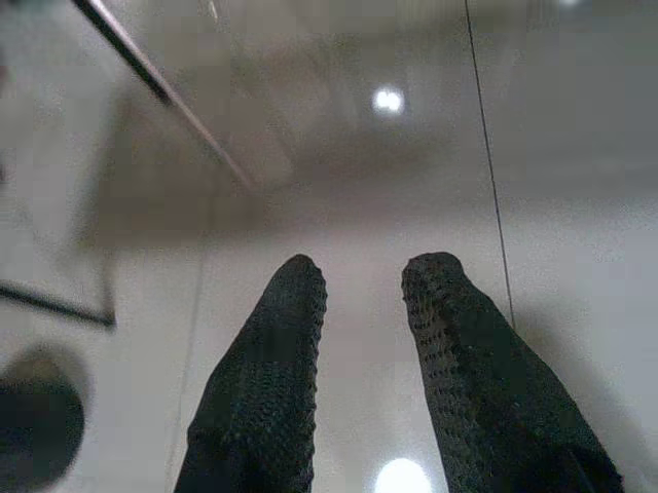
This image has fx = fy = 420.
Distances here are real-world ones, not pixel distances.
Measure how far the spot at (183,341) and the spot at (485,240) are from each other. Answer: Roughly 560 millimeters
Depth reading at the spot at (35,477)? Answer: Roughly 782 millimeters
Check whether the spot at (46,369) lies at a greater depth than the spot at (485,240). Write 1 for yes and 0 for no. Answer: 1
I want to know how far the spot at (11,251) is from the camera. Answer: Roughly 963 millimeters
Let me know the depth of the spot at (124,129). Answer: Roughly 972 millimeters
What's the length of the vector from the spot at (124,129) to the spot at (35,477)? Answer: Roughly 736 millimeters
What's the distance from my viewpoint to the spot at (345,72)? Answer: Roughly 854 millimeters
